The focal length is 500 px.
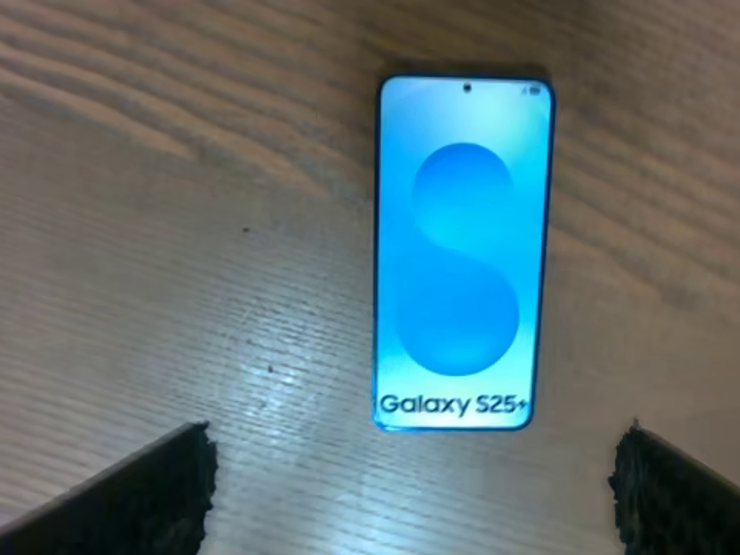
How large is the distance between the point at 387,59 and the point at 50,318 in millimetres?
187

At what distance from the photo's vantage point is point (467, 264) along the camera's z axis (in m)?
0.217

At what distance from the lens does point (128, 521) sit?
72 mm

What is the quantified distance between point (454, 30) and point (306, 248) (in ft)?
0.372

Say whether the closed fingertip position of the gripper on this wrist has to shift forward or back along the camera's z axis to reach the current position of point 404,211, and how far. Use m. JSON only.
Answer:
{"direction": "forward", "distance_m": 0.119}

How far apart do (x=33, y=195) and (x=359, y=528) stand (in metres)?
0.213

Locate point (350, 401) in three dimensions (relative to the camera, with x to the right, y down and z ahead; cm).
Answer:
(-0.9, 5.9, 23.9)

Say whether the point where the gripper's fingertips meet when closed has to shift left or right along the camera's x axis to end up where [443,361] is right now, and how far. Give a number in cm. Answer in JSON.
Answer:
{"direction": "right", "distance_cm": 2.5}

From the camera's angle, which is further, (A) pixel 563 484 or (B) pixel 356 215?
(A) pixel 563 484

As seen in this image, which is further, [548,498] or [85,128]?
[548,498]

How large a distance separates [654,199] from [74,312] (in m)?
0.267

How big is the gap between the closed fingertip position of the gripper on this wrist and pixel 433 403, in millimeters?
138

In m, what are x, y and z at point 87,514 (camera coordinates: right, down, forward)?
(-0.035, 0.029, 0.065)

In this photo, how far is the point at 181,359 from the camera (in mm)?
238

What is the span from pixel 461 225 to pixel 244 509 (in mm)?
173

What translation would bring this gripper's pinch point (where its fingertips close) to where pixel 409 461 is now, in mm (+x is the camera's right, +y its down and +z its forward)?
(11, 56, 149)

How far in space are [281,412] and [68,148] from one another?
0.481 feet

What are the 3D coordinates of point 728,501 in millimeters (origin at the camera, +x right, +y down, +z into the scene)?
(47, 30, 61)

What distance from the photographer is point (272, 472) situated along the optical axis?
0.809ft

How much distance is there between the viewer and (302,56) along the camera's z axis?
213 millimetres

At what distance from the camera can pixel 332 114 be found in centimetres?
21.6

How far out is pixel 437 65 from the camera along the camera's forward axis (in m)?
0.211

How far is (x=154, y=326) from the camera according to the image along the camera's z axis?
0.772ft

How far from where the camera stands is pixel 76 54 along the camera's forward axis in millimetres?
216
